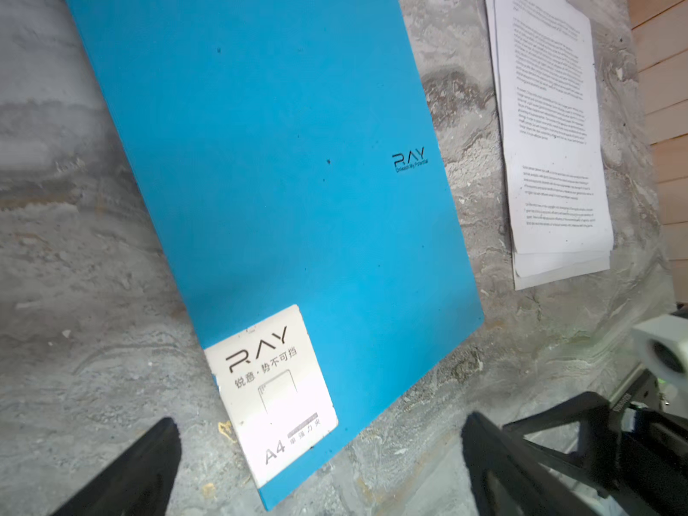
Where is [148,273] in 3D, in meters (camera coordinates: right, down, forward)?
(-0.109, 0.008, 0.152)

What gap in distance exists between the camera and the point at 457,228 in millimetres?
271

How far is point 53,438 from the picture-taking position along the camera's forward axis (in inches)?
5.02

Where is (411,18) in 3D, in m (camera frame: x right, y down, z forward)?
(0.058, -0.197, 0.266)

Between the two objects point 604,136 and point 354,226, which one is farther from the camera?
point 604,136

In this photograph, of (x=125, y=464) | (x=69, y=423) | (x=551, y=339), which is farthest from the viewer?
(x=551, y=339)

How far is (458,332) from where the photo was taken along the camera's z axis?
0.262m

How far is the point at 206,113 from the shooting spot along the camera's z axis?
0.157 m

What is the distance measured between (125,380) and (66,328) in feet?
0.125

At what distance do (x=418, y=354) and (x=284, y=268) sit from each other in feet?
0.421

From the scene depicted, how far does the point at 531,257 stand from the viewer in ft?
1.098

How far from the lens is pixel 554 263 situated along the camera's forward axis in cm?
35.6

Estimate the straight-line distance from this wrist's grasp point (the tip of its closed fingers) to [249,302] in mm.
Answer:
87

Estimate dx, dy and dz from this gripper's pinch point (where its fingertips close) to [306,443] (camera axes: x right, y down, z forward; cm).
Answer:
(-1.4, 5.2, 7.9)

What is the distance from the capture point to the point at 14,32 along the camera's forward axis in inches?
5.13

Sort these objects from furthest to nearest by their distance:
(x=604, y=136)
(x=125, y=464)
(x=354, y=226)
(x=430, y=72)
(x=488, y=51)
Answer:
(x=604, y=136) > (x=488, y=51) > (x=430, y=72) > (x=354, y=226) > (x=125, y=464)

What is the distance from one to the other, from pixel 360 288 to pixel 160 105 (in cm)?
15.4

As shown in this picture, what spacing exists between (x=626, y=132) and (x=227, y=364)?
24.57 inches

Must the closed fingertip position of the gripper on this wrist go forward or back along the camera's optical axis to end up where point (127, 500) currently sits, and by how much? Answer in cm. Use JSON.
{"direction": "back", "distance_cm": 2.9}

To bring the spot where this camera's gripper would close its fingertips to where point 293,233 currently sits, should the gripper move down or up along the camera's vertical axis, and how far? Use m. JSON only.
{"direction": "up", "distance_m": 0.067}

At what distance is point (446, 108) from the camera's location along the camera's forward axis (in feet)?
0.924

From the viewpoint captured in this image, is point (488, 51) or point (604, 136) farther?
point (604, 136)

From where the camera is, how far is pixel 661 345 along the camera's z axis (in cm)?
18.6

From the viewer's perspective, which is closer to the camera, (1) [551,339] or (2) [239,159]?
(2) [239,159]

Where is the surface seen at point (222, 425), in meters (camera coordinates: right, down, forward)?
(-0.074, 0.095, 0.167)

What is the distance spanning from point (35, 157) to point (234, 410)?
0.156m

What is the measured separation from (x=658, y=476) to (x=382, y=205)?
0.249 meters
